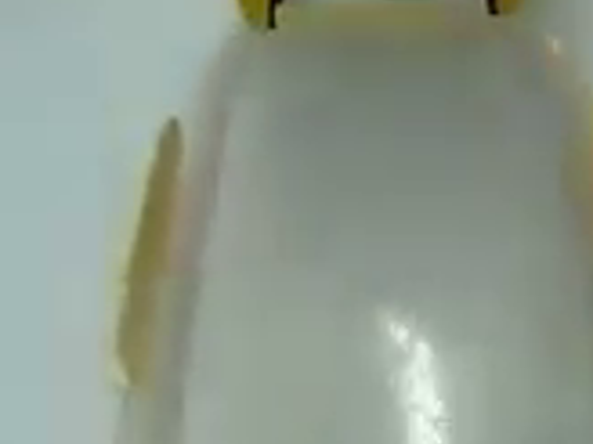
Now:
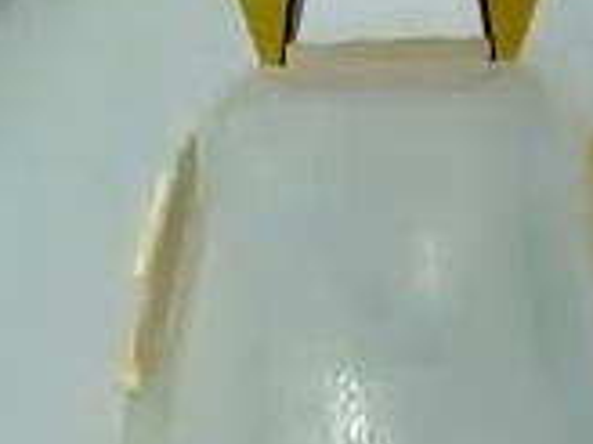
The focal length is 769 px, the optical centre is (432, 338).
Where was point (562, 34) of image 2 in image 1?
out of view
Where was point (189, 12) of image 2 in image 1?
out of view
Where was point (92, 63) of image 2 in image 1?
out of view
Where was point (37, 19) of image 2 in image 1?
out of view
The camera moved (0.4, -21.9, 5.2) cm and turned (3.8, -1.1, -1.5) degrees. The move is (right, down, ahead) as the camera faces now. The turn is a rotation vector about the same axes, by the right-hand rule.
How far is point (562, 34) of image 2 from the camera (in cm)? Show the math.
Match in image 1: out of view, so can't triangulate
Depth by eye ≈ 38.1 cm
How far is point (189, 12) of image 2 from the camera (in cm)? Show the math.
Match in image 1: out of view, so can't triangulate
Depth by eye ≈ 41.9 cm
